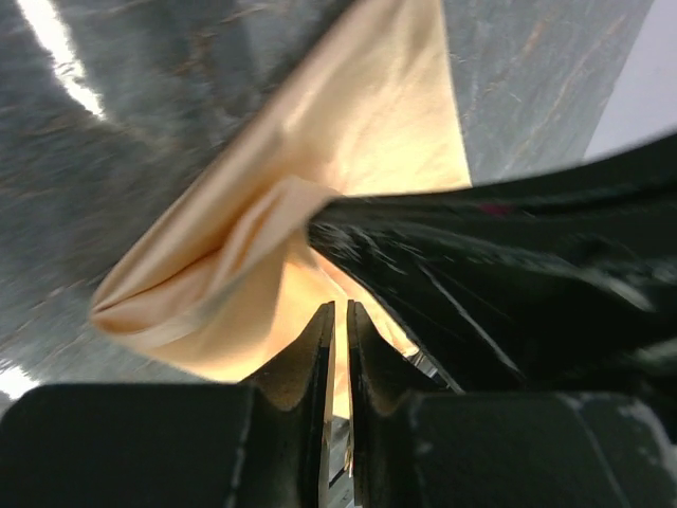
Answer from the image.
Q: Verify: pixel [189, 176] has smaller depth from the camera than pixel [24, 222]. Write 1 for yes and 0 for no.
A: 0
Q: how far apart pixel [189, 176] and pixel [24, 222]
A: 0.043 meters.
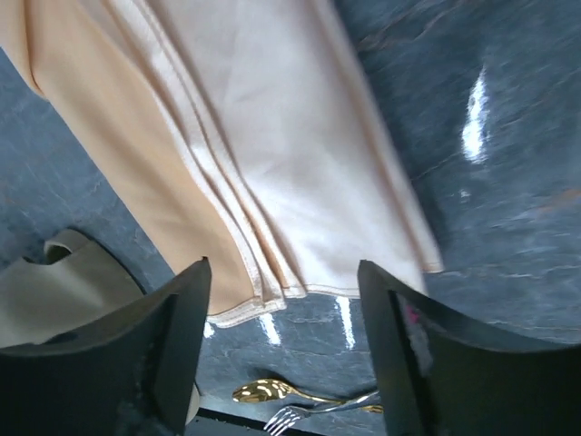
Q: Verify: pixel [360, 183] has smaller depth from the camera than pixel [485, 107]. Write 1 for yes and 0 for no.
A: 0
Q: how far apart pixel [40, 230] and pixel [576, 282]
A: 0.385 meters.
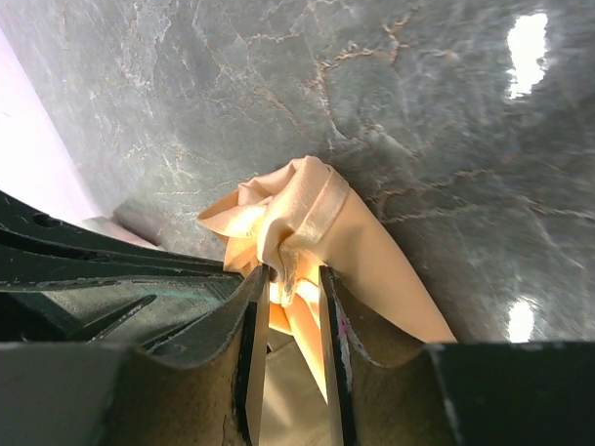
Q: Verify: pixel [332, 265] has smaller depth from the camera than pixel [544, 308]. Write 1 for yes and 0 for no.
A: 0
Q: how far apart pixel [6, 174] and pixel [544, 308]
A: 0.767 meters.
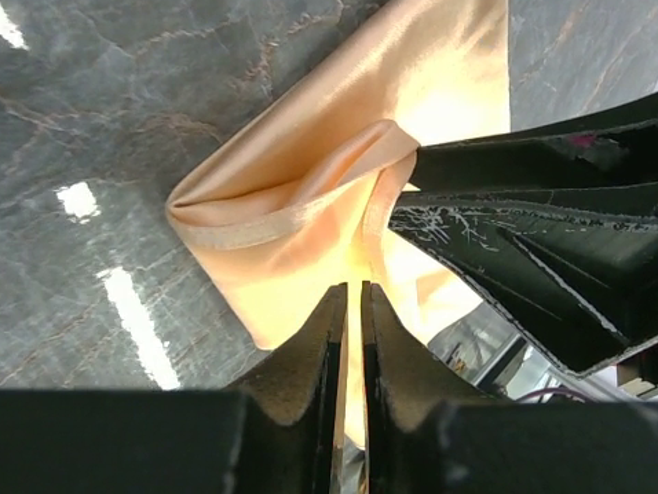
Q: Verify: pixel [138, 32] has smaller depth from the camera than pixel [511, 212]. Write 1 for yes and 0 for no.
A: 1
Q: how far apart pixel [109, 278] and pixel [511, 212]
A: 0.115 meters.
